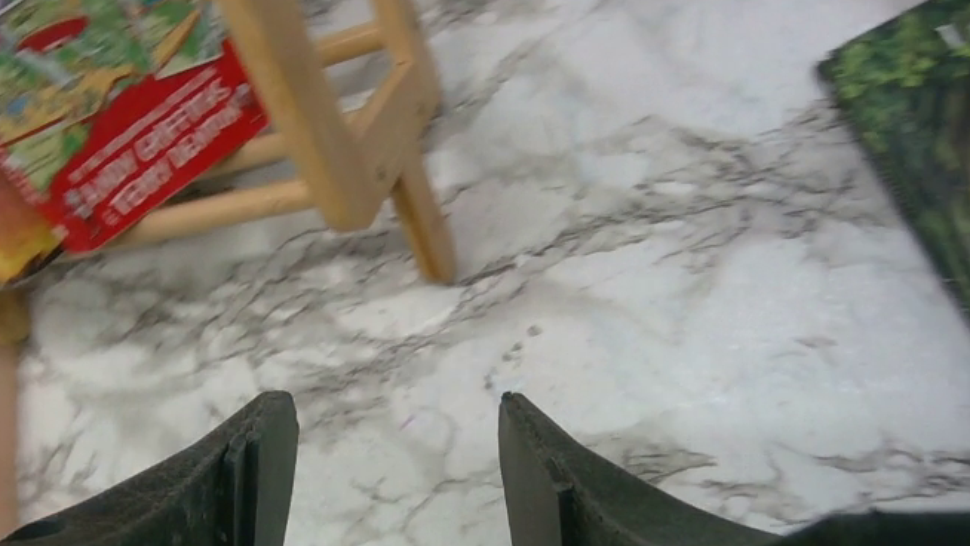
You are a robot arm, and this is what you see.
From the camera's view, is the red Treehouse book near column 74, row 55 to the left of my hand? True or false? True
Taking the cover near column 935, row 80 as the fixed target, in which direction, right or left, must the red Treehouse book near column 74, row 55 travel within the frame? Right
